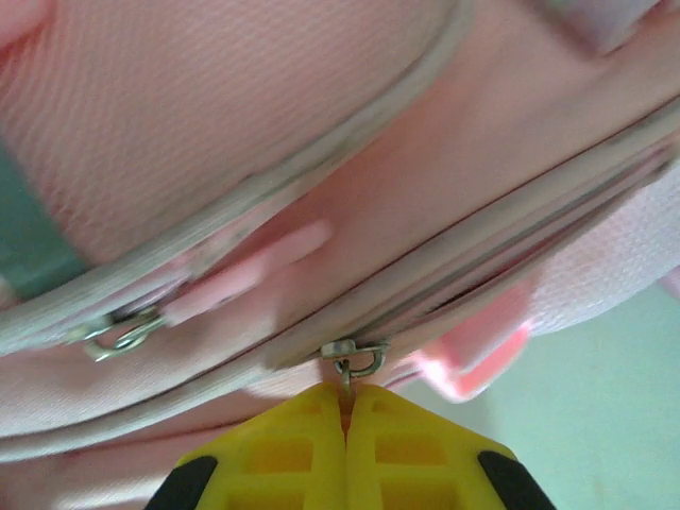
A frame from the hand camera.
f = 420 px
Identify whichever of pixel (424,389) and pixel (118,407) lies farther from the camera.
pixel (424,389)
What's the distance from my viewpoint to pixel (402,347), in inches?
3.6
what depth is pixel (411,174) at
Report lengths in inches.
3.3
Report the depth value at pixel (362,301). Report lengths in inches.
3.2
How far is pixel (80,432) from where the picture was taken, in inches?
3.6
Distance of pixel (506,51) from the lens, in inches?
3.4
